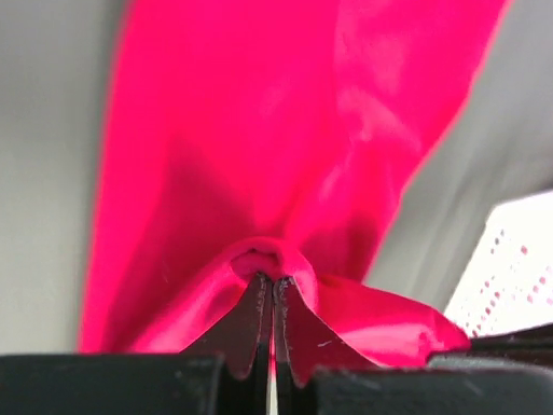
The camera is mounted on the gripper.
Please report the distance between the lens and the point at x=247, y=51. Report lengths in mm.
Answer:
181 millimeters.
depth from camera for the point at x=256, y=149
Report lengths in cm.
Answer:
21 centimeters.
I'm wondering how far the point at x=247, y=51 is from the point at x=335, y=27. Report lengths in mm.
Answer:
46 millimeters.
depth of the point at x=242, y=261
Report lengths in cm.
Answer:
19 centimeters.
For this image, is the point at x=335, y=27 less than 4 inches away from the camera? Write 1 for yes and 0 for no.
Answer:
0
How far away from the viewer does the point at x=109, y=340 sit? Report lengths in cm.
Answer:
22 centimeters.
